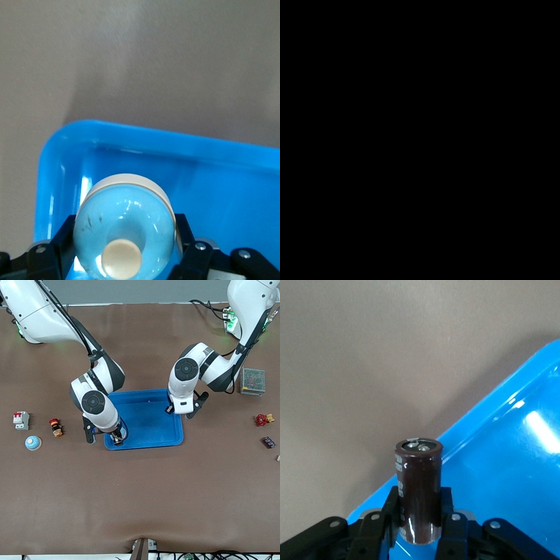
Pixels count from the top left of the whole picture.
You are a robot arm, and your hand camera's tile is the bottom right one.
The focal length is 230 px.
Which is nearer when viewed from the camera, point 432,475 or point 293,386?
point 432,475

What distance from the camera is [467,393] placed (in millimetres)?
190

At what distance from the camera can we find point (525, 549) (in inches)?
3.49

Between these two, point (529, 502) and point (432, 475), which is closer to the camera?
point (432, 475)

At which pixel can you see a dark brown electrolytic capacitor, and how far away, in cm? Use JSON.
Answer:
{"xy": [418, 481], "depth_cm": 13.1}

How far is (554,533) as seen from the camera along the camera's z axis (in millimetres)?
197

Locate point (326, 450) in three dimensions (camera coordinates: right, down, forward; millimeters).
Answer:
(-89, 29, 222)

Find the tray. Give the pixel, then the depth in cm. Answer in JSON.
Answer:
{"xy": [538, 472], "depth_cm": 18.8}

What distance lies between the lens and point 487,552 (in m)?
0.103

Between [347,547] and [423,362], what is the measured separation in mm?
142

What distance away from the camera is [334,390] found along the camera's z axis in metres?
0.209

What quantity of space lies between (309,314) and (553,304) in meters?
0.199

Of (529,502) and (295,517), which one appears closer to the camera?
(529,502)

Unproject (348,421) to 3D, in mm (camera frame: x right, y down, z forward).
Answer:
(-65, 1, 213)

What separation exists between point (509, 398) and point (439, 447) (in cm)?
6.1

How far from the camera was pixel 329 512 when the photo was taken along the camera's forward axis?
0.235 metres

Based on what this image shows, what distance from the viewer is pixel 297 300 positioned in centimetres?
20.0

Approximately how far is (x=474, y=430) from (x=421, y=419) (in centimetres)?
5.5

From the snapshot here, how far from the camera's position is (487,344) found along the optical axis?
18.0cm
